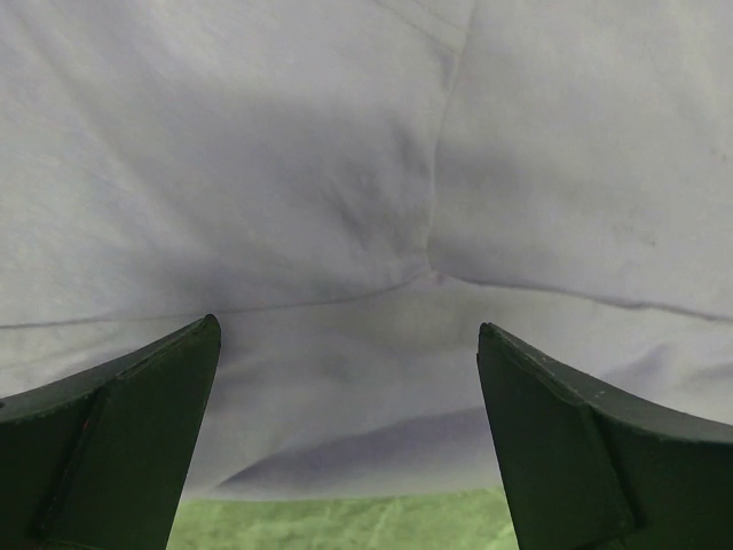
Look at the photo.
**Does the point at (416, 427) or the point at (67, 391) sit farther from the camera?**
point at (416, 427)

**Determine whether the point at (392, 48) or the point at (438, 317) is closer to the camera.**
point at (392, 48)

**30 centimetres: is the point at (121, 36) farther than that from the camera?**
No.

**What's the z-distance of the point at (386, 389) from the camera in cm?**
19.2

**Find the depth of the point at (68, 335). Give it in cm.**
15.3

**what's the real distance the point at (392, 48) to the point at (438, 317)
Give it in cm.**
10.4

